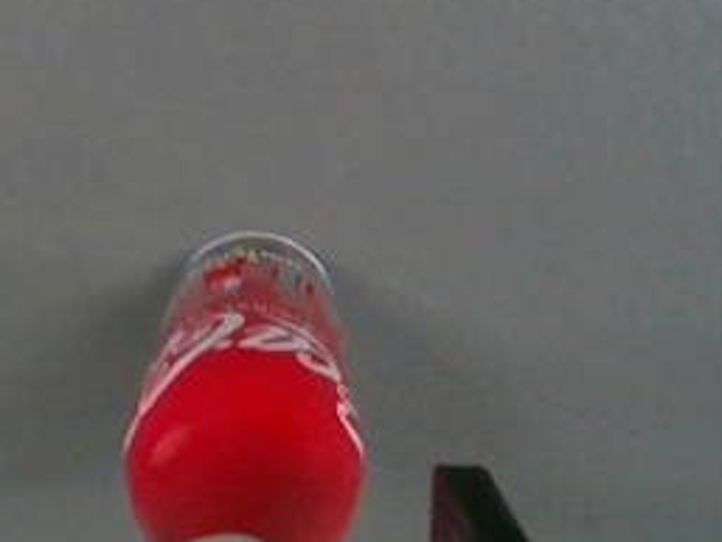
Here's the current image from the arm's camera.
Checking: how far is the surface at (23, 91) from my camera right now? Round it. Write numbers in words. Answer: Thirty-two centimetres.
From the camera's point of view, which is nearer: the surface at (262, 529) or the surface at (63, 301)? Answer: The surface at (262, 529).
From this vantage point, how far off is the surface at (695, 192)? Round it. Write numbers in words. Answer: Thirty-five centimetres.
Compare the depth of the spot at (243, 425) and the surface at (585, 54); which is closer to the camera? Answer: The spot at (243, 425).
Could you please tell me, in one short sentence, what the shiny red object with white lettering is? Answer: It is a red drink container, which looks like a soda can.
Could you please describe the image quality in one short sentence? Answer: The image is somewhat blurry and grainy, with dull lighting.
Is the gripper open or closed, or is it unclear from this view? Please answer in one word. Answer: Unclear
